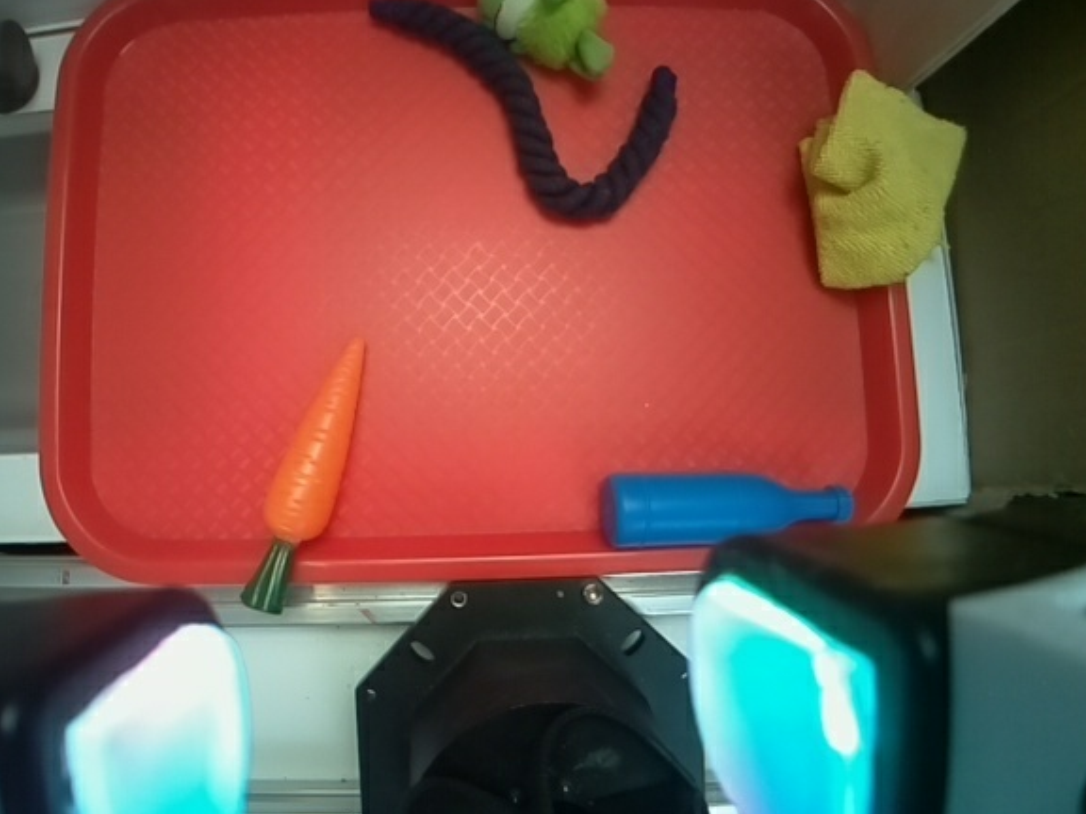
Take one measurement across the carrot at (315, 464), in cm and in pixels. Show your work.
True span ~ 12.4 cm
Edges: (258, 609), (364, 343)
Apparent span = sqrt((364 - 258)**2 + (609 - 343)**2) = 286 px
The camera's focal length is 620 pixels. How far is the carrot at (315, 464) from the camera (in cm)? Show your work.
Depth = focal length * true span / apparent span = 620 * 12.4 / 286 = 26.9 cm
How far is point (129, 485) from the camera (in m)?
0.283
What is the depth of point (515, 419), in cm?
28.7
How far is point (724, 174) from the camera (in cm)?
29.7
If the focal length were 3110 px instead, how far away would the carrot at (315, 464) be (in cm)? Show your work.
Depth = focal length * true span / apparent span = 3110 * 12.4 / 286 = 134.8 cm
